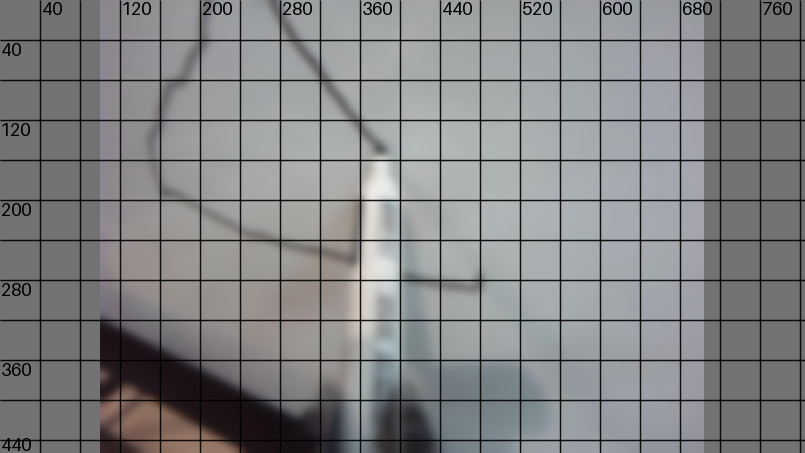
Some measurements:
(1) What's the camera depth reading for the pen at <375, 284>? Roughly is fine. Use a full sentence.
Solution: Measured from the camera, the pen at <375, 284> is 5 in away.
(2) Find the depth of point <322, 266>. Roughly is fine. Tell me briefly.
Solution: The camera sees point <322, 266> at a depth of 9 in.
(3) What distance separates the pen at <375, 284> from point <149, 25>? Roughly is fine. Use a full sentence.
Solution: The distance of the pen at <375, 284> from point <149, 25> is about 7 in.
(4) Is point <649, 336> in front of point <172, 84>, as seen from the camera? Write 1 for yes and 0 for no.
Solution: 1
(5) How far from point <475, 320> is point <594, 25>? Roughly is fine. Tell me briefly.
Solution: distance from point <594, 25> to point <475, 320> is roughly 5 in
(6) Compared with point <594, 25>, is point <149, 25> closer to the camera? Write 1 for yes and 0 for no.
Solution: 0
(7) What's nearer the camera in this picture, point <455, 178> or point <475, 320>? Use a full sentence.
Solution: For point <455, 178> versus point <475, 320>, closer to the camera is point <455, 178>.
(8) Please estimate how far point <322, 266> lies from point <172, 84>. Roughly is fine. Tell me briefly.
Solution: Point <322, 266> and point <172, 84> sit about 4 in from each other.
